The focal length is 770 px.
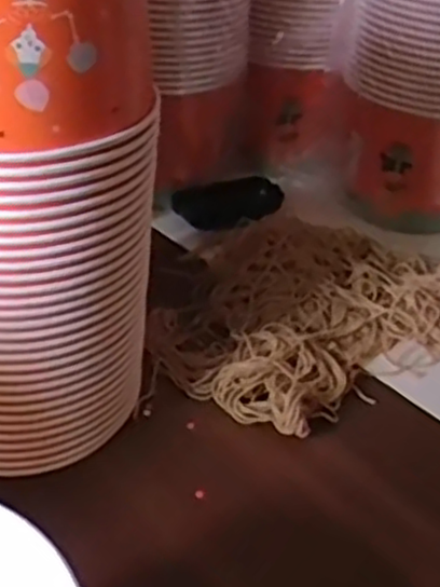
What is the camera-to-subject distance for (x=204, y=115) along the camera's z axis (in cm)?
73.8

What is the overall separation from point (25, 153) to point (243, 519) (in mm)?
265

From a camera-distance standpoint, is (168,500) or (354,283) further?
(354,283)

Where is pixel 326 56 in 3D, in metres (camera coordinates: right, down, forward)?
(0.108, -0.240, 0.770)

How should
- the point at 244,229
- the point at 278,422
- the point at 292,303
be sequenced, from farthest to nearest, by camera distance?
the point at 244,229 → the point at 292,303 → the point at 278,422

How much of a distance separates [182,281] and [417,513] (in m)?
0.276

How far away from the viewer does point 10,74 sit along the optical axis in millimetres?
348

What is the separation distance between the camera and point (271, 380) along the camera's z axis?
560 mm

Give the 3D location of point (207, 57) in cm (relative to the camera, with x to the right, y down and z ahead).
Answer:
(-1.1, -21.5, 69.0)

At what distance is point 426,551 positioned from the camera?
489 mm

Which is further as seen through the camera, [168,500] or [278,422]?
[278,422]

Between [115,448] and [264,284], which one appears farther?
[264,284]

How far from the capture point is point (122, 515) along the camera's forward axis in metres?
0.476

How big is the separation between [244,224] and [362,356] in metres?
0.163

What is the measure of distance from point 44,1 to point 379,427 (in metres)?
0.379

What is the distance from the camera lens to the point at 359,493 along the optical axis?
519 mm

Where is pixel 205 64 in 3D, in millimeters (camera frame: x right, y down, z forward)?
(-13, -210, 692)

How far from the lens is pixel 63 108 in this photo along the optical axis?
0.366 meters

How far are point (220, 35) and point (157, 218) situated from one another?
189mm

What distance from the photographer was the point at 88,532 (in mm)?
464

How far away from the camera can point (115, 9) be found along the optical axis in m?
0.376

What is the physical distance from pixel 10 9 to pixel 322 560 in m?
0.354

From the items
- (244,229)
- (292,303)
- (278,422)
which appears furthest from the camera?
(244,229)
